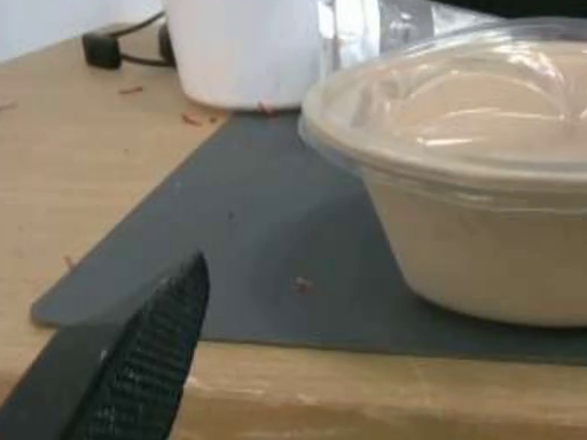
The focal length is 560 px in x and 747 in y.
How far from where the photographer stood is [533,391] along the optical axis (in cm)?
18.7

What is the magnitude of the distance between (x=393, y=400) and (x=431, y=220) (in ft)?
0.16

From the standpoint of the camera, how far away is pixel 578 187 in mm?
150

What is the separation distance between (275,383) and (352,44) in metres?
0.18

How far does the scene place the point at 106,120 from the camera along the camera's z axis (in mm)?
494

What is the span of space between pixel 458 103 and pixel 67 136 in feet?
1.09

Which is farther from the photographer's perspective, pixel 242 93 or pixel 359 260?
pixel 242 93

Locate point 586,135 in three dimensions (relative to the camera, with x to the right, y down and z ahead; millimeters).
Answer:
(137, -29, 241)

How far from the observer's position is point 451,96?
24.9 cm

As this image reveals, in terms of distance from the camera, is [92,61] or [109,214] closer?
[109,214]

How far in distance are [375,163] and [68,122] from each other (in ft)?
1.27

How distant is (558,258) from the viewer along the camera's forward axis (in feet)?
0.58

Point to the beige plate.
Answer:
(574, 162)

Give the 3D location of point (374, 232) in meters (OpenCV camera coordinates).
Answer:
(0.043, 0.005, 0.291)

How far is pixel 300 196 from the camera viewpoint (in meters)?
0.34

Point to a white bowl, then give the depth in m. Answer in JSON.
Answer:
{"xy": [264, 22], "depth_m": 0.427}

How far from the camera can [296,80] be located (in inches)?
17.60

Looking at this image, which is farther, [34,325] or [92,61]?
[92,61]

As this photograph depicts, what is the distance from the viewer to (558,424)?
17.6 cm
